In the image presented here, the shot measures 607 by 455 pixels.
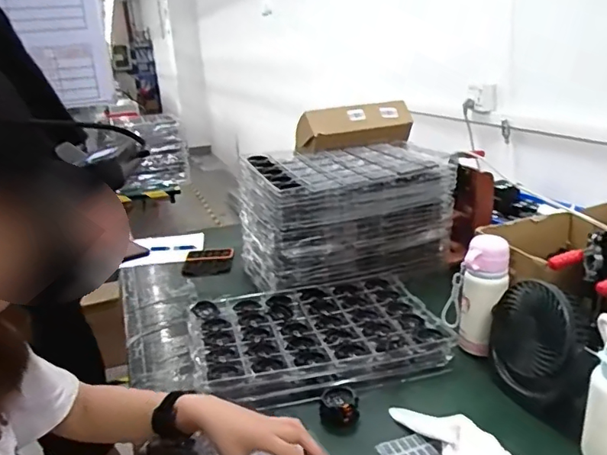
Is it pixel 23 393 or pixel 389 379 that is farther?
pixel 389 379

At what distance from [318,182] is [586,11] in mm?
919

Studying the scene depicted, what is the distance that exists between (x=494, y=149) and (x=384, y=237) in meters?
0.676

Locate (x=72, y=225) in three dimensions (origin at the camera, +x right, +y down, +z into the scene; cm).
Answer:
(-22.7, -0.2, 52.1)

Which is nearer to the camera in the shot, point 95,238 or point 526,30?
point 95,238

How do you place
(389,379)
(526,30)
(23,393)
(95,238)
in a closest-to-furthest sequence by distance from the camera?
1. (95,238)
2. (23,393)
3. (389,379)
4. (526,30)

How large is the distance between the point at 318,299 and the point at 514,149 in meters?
0.906

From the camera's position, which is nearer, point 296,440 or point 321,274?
point 296,440

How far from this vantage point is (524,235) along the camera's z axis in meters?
1.132

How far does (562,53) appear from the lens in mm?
1498

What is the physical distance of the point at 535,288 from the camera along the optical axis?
797 millimetres

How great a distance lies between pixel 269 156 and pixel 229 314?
1.406 feet

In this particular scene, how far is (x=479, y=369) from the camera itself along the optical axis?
2.958 ft

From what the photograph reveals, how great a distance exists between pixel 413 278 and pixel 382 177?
266 millimetres

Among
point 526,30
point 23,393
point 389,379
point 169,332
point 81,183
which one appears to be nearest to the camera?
point 81,183

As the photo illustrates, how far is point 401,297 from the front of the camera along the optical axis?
1.073 m

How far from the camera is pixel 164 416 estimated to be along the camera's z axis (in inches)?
27.17

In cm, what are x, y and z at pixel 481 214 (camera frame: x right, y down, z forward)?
(44.6, -3.3, 132.5)

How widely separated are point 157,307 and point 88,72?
134.2cm

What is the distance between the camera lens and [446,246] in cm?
127.3

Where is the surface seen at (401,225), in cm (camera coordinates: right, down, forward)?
(22.3, -0.4, 119.7)

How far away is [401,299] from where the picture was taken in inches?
42.05

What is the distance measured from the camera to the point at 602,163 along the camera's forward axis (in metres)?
1.535
